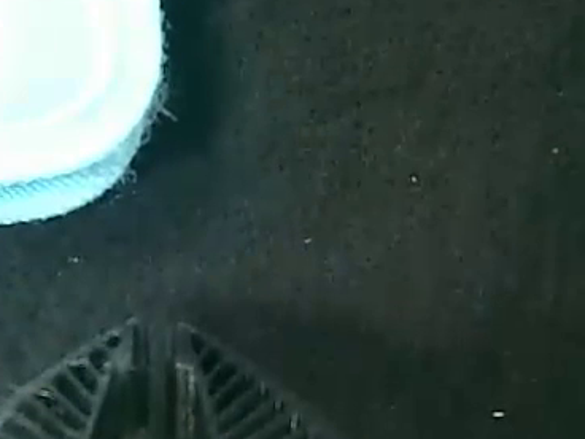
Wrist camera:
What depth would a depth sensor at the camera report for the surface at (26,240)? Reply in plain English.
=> From the viewpoint of this photo, the surface at (26,240) is 138 mm away.
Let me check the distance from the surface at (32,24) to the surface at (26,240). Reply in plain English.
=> The 3D distance between the surface at (32,24) and the surface at (26,240) comes to 42 mm.
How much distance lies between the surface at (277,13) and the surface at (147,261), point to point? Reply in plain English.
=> Between the surface at (277,13) and the surface at (147,261), the distance is 58 mm.
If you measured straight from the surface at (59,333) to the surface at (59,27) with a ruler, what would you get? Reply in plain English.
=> The surface at (59,27) lies at a distance from the surface at (59,333) of about 59 mm.
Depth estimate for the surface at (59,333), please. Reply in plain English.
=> The picture puts the surface at (59,333) at a depth of 137 mm.
